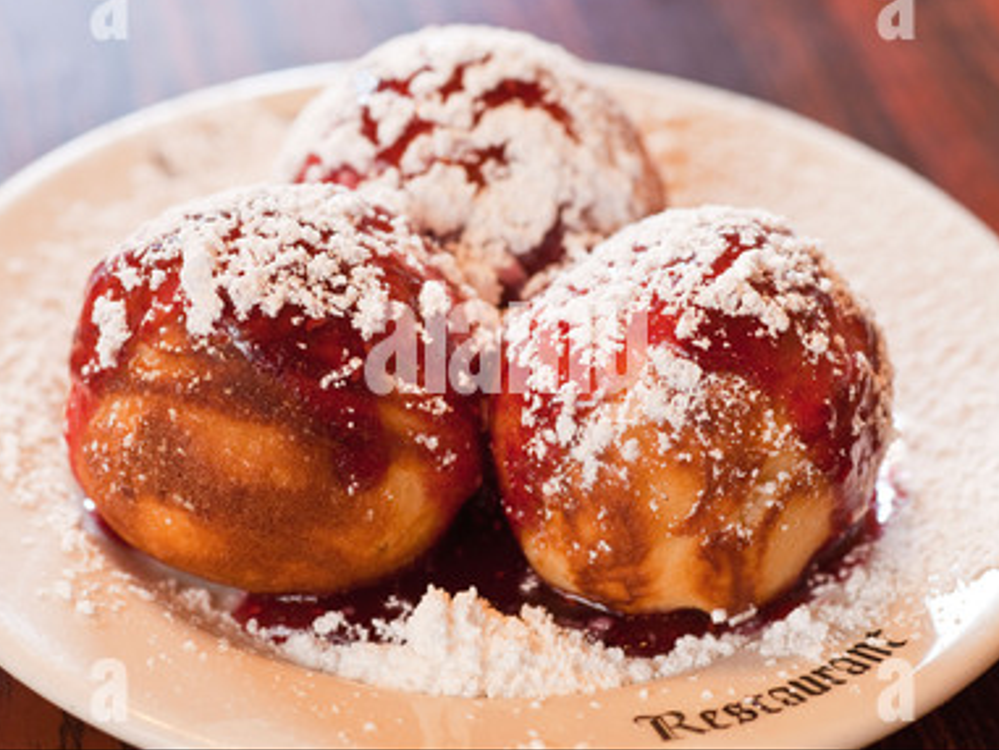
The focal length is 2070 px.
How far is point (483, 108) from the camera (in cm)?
31.2
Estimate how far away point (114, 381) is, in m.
0.278
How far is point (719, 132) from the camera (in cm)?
37.5
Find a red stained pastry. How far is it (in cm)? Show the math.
Position in the image: (271, 389)
Edges: (156, 221), (391, 567)
Apparent size = sqrt((391 - 156)**2 + (567 - 221)**2) = 418 px
Real size ~ 5.6 cm
Distance = focal length * real size / apparent size = 2070 * 5.6 / 418 = 27.7 cm
